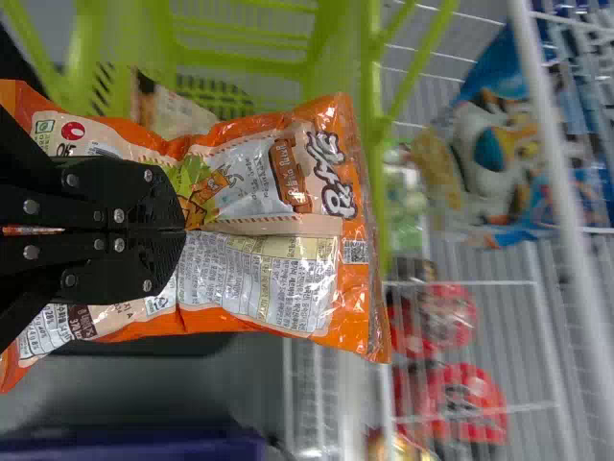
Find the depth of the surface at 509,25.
42.8 centimetres.
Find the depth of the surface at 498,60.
43.5 centimetres.
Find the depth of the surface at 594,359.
20.6 centimetres.
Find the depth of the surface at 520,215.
41.3 centimetres.
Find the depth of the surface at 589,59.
36.2 centimetres.
